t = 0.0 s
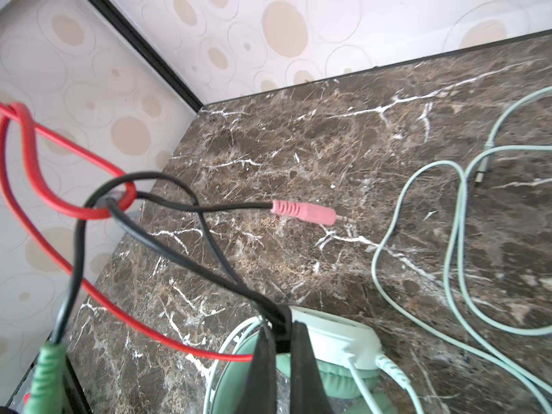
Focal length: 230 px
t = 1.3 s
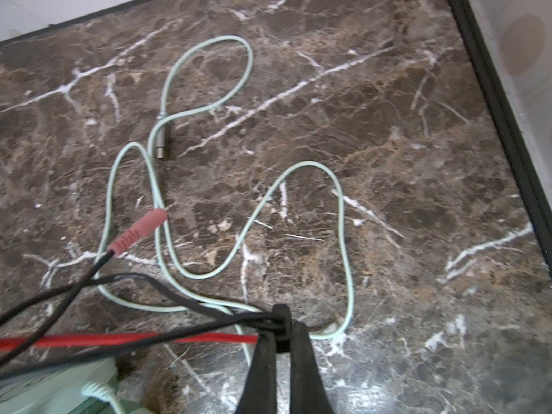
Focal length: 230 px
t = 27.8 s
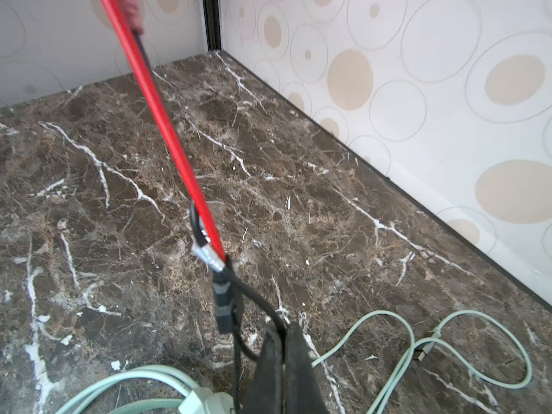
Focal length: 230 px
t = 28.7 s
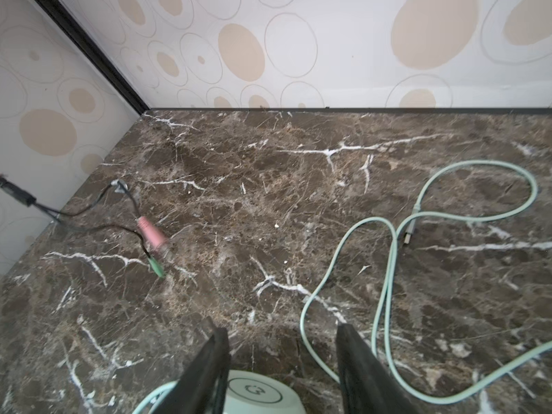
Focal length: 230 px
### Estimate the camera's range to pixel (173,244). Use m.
0.404 metres.

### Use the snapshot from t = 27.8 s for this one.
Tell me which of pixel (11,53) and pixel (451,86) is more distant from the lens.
Pixel (11,53).

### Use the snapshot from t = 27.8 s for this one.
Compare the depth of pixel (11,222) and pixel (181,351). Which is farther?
Pixel (11,222).

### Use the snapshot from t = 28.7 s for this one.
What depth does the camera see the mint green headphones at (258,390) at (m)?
0.210 metres.

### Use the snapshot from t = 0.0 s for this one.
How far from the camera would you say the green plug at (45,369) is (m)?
0.091 metres.

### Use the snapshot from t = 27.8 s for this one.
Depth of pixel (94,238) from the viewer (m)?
0.331 metres.

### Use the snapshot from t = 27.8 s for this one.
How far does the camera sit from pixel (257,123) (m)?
0.502 metres.

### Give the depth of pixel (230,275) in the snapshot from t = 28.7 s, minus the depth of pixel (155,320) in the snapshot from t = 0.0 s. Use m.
-0.098 metres.

